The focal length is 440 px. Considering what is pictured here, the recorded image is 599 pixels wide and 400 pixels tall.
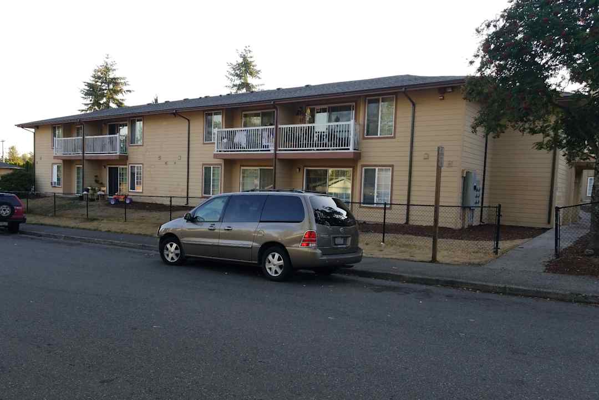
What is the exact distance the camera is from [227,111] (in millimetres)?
22016

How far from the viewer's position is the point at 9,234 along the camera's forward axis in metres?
16.0

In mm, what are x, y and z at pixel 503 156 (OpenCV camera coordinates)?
(8488, -1813, 18406)

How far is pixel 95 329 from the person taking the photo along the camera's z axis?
5.04 m

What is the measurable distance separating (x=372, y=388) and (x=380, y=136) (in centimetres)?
1491

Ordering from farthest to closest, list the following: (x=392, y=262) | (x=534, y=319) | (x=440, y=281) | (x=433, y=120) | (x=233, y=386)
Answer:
(x=433, y=120) > (x=392, y=262) > (x=440, y=281) > (x=534, y=319) > (x=233, y=386)

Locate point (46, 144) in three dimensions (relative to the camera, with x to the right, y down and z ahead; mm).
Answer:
(-17800, -3888, 31141)

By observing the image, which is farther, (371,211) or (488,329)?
(371,211)

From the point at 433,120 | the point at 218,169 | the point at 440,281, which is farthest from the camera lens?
the point at 218,169

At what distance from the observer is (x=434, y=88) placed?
52.3ft

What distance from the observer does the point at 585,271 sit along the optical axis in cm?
873

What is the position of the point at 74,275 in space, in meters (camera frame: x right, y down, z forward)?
(-4.23, 1.41, 8.30)

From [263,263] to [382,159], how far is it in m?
10.5

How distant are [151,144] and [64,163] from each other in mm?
8744

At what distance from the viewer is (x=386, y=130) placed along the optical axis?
17.7m

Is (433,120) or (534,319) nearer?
(534,319)

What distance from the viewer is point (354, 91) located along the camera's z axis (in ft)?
56.3

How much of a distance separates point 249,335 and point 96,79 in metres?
58.3

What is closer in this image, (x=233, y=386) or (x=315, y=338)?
(x=233, y=386)

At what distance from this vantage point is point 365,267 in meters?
9.41

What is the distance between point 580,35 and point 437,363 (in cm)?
691

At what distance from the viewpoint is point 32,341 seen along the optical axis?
15.2 ft

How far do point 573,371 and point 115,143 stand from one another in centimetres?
2623
